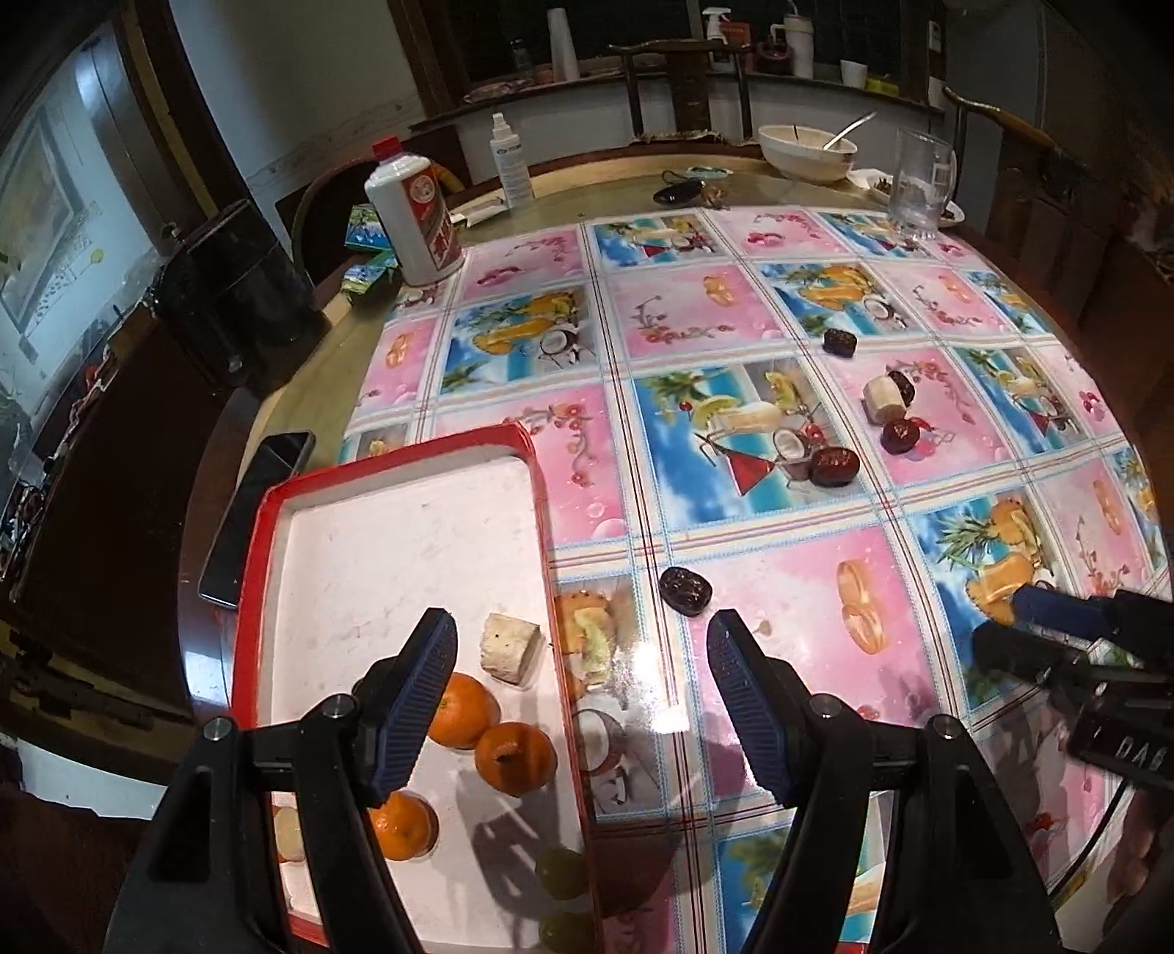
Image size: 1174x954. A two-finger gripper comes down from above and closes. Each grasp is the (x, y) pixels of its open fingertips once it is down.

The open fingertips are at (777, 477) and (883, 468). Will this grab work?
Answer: Yes

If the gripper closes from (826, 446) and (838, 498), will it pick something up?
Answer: Yes

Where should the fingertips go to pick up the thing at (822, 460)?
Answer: [[822, 444], [845, 500]]

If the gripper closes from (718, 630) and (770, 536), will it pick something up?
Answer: No

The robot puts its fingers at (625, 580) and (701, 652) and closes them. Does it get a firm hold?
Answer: No

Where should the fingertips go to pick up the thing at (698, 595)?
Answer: [[663, 626], [704, 564]]

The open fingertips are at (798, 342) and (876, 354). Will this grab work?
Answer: Yes

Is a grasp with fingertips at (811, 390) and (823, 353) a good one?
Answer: No

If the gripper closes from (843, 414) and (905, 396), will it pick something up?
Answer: Yes

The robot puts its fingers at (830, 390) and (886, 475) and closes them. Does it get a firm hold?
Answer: No

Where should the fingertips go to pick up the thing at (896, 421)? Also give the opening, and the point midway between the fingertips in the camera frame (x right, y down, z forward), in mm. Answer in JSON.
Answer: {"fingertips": [[863, 426], [908, 415]], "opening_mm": 45, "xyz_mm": [205, -51, 252]}

